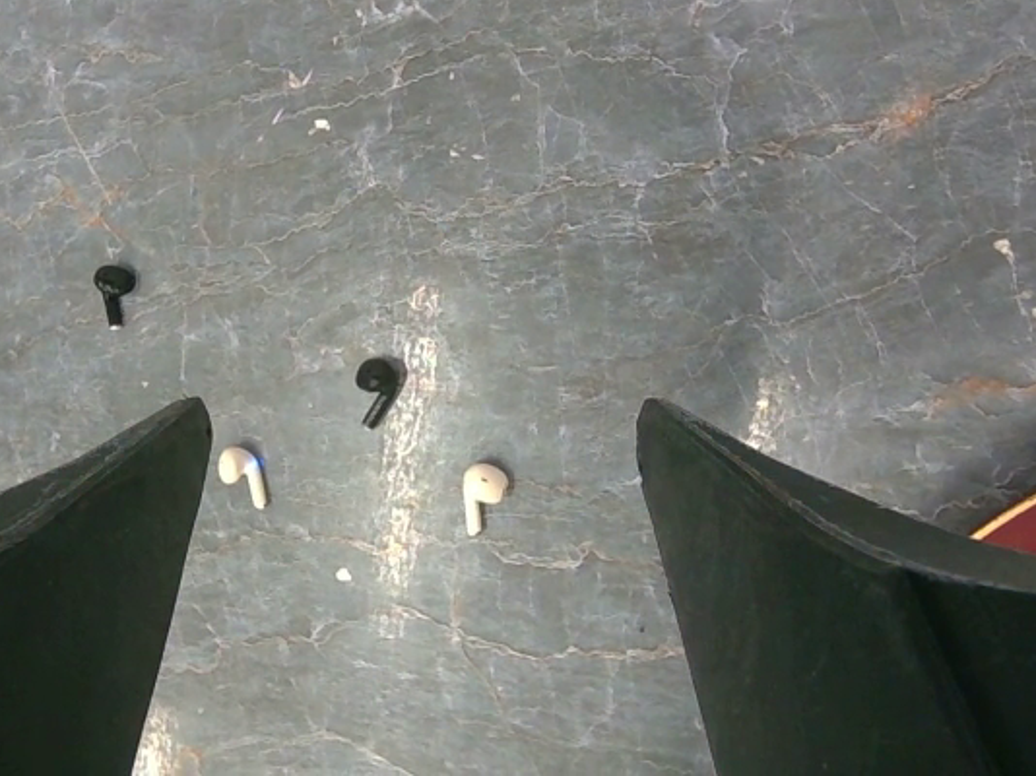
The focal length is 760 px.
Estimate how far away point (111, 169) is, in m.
0.379
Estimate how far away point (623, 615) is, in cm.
30.2
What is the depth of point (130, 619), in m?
0.110
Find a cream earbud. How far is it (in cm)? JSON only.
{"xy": [237, 464], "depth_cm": 34.9}
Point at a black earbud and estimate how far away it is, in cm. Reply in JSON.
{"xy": [113, 280], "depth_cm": 36.9}
